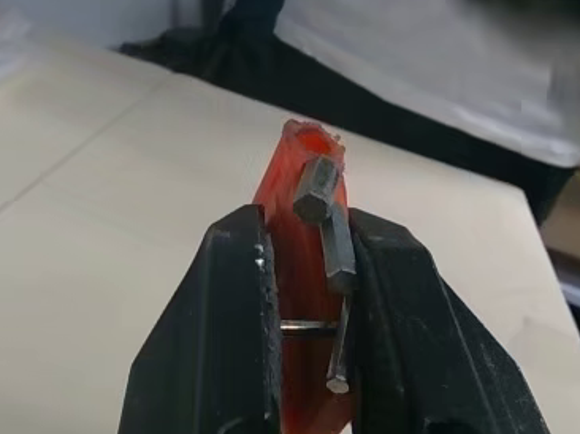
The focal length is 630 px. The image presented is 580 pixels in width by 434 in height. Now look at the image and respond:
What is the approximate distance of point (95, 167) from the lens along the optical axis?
459 mm

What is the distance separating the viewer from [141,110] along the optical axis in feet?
1.909

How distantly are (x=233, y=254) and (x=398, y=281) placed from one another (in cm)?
2.0

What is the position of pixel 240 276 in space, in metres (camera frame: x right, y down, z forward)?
(-0.006, 0.007, 0.073)

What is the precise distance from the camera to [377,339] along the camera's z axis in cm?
6.9

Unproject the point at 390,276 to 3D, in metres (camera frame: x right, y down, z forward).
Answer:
(0.012, 0.007, 0.074)

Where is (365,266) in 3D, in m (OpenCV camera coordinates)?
(0.009, 0.006, 0.076)

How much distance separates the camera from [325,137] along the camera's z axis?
0.096 metres

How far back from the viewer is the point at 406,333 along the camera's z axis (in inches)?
2.65

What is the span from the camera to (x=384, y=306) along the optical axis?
0.070 meters

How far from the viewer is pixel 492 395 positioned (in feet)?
0.214

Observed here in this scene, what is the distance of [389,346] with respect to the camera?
0.067 meters

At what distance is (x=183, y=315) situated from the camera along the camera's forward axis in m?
0.070
